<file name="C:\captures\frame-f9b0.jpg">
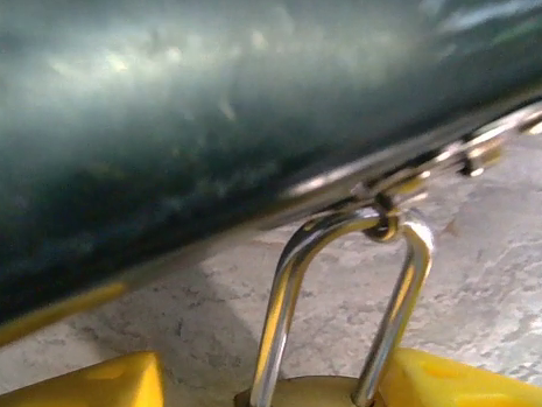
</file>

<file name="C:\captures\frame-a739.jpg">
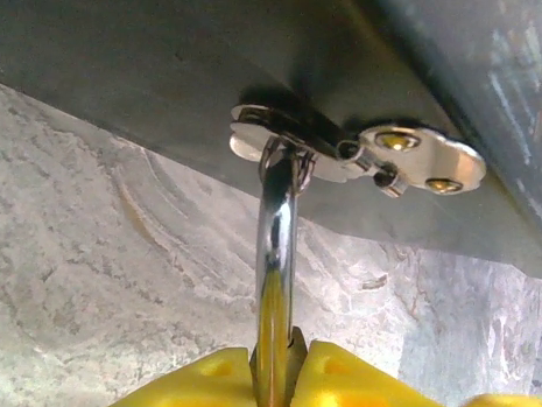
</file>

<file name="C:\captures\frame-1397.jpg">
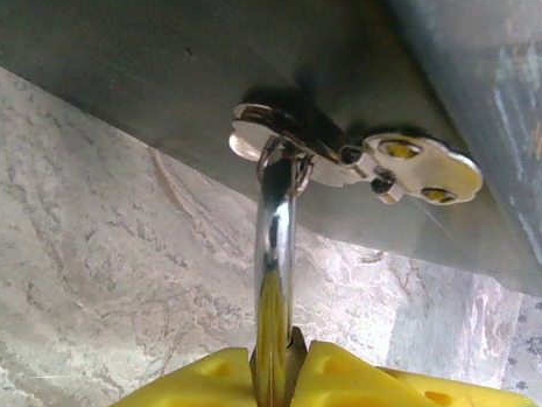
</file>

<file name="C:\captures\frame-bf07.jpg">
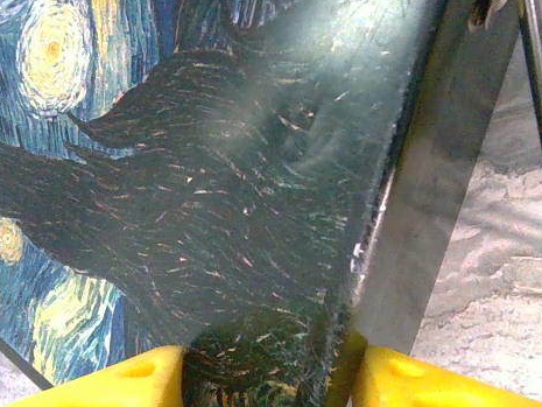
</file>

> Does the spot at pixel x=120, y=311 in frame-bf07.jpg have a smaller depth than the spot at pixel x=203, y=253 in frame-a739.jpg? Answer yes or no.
Yes.
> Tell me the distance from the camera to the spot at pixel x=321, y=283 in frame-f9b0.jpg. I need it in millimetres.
117 mm.
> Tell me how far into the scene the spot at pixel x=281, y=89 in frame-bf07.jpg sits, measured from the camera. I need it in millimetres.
77 mm.
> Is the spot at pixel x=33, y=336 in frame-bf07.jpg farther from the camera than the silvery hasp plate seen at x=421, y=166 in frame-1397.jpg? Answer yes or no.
Yes.
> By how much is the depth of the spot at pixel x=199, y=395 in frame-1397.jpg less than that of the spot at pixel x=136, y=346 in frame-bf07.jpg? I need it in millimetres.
29 mm.
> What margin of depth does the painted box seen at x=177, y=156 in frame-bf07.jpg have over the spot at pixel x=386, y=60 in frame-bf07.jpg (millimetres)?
23 mm.
